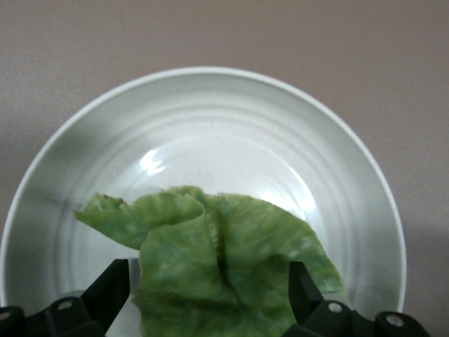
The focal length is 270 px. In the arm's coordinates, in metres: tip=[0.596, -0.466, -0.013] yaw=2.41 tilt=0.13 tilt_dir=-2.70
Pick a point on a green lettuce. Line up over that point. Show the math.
Green lettuce: pixel (224, 260)
Going straight down, the gripper lands at: (209, 274)
Gap right in the picture ~ 0.009 m
Gap up in the picture ~ 0.017 m
Picture right, in the arm's axes = (cos(yaw), sin(yaw)) = (cos(2.41), sin(2.41)) = (-0.744, 0.668)
Picture up, in the arm's axes = (-sin(yaw), cos(yaw)) = (-0.668, -0.744)
Move = gap right * picture right + gap up * picture up = 0.009 * (-0.744, 0.668) + 0.017 * (-0.668, -0.744) = (-0.018, -0.007) m
New position = tip + move = (0.596, -0.466) + (-0.018, -0.007) = (0.578, -0.473) m
Distance to move = sqrt((-0.018)**2 + (-0.007)**2) = 0.019 m
Lined up before moving (within 0.02 m)? 0.019 < 0.02, so yes
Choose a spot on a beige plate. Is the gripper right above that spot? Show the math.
Beige plate: pixel (210, 119)
Going straight down, the gripper lands at: (209, 274)
Gap right in the picture ~ 0.003 m
Gap up in the picture ~ 0.090 m
Picture right, in the arm's axes = (cos(yaw), sin(yaw)) = (cos(2.41), sin(2.41)) = (-0.744, 0.668)
Picture up, in the arm's axes = (-sin(yaw), cos(yaw)) = (-0.668, -0.744)
Move = gap right * picture right + gap up * picture up = 0.003 * (-0.744, 0.668) + 0.090 * (-0.668, -0.744) = (-0.062, -0.065) m
New position = tip + move = (0.596, -0.466) + (-0.062, -0.065) = (0.534, -0.531) m
Distance to move = sqrt((-0.062)**2 + (-0.065)**2) = 0.090 m
Lined up (within 0.02 m)? 0.090 >= 0.02, so no
